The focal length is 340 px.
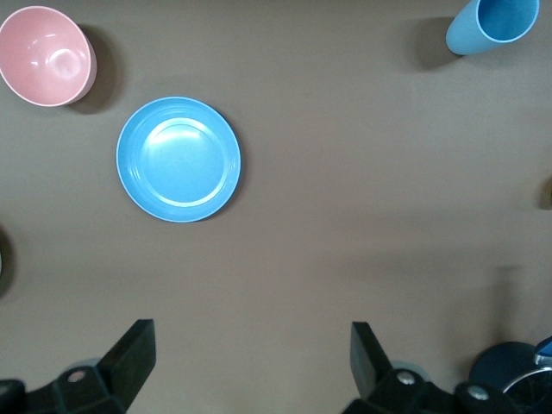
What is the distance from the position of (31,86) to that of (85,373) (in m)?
0.560

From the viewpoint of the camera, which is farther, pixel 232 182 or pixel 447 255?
pixel 447 255

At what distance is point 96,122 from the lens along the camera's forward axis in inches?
21.32

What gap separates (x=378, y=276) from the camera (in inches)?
22.94

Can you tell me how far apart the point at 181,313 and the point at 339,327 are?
28.5 centimetres

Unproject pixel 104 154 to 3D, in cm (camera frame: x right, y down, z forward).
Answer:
(-28.8, -8.9, 55.0)

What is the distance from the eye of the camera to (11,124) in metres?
0.542

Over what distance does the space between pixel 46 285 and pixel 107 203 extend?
0.192 metres

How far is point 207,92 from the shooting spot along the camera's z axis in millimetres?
532

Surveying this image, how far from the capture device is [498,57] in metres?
0.521

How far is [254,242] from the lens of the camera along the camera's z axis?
0.574m

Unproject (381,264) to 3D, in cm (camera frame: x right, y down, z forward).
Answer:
(18.0, 9.7, 57.9)

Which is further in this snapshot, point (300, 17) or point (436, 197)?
point (436, 197)

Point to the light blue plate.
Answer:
(179, 158)

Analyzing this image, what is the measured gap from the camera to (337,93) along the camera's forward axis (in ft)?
1.742

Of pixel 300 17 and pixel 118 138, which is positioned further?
pixel 118 138

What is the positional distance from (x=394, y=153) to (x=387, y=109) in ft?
0.230

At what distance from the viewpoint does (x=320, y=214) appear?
0.564 metres
